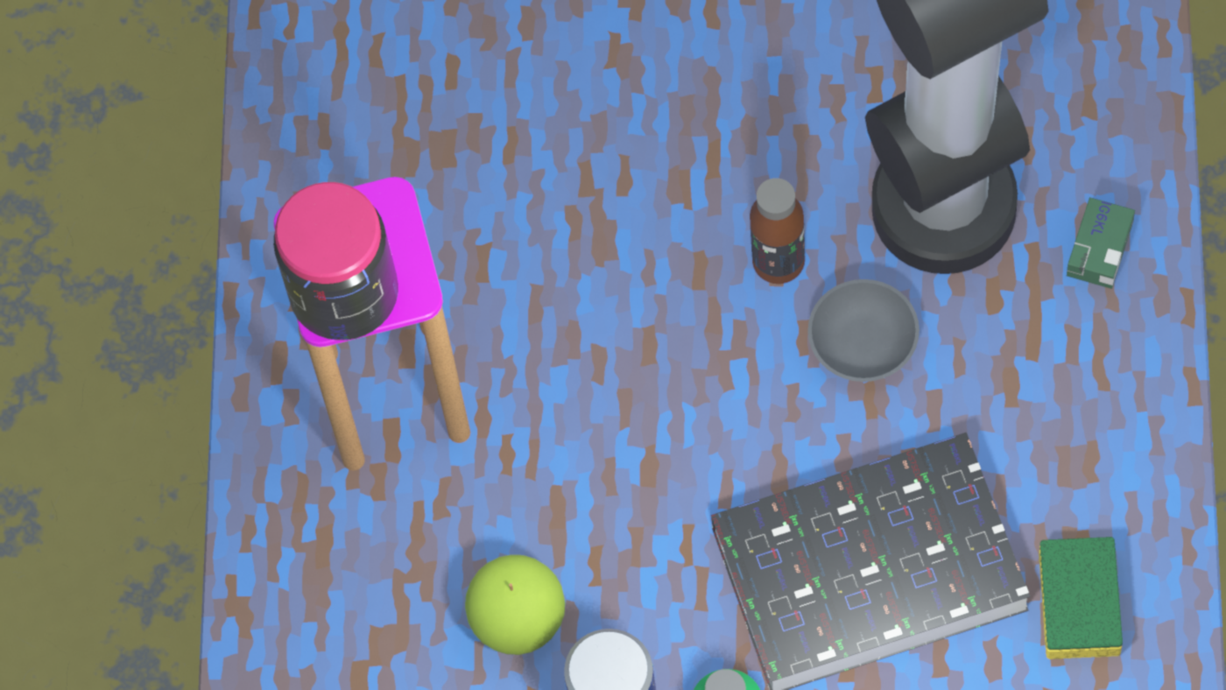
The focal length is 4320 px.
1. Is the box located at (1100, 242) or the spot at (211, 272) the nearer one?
The box located at (1100, 242), by the look of it.
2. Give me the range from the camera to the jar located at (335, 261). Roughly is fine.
Depth: 10 feet.
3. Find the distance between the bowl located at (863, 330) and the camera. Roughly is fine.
I'd say 11 feet.
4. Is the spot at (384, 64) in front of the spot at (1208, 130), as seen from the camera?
yes
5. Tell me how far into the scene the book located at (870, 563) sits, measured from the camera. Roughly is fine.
11 feet.
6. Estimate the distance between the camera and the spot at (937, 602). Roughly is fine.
The camera is 11 feet from the spot at (937, 602).
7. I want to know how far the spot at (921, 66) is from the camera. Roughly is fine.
I'd estimate 10 feet.
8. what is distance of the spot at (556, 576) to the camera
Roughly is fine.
About 11 feet from the camera.
